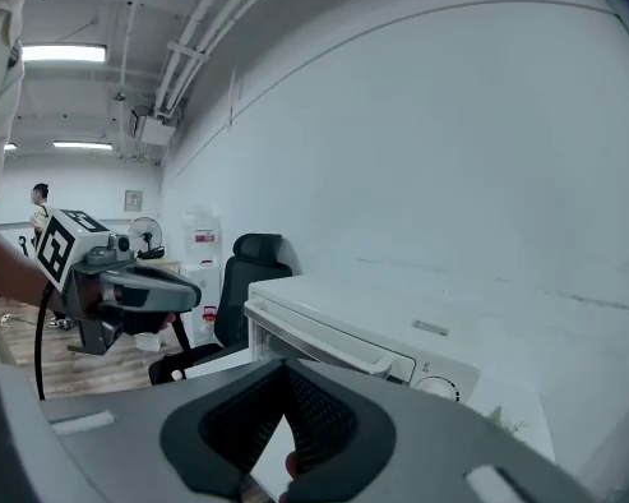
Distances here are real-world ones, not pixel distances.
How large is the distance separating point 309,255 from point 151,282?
30.90 inches

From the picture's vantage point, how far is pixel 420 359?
18.6 cm

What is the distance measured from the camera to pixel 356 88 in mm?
715

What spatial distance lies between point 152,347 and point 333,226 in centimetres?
205.1

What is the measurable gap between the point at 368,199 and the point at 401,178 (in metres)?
0.144

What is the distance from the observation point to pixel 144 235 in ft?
9.979

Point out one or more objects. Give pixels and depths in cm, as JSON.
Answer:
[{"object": "oven", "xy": [359, 324], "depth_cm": 24.3}]

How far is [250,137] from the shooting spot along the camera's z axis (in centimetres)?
124.2

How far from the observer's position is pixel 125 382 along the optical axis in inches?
34.52

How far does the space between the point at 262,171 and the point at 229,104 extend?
1070 mm

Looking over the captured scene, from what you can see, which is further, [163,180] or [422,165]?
[163,180]

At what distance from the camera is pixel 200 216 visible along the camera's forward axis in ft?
4.780

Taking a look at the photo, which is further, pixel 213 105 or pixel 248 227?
pixel 213 105

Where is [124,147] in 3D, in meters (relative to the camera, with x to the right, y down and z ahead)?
(-4.142, -2.451, 2.793)

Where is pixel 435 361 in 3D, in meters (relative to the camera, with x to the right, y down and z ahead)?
(0.133, 0.115, 0.174)

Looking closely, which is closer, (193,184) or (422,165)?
(422,165)

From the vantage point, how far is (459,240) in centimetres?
52.9

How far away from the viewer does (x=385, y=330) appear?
0.231 m
